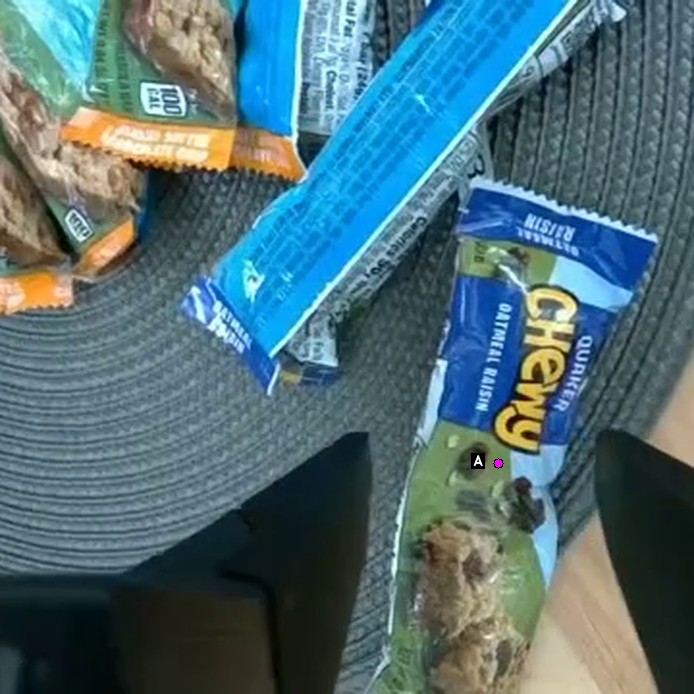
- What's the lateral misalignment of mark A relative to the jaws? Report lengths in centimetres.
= right by 0.4
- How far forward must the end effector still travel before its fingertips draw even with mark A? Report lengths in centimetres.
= 2.0
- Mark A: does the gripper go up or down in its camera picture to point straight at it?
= down
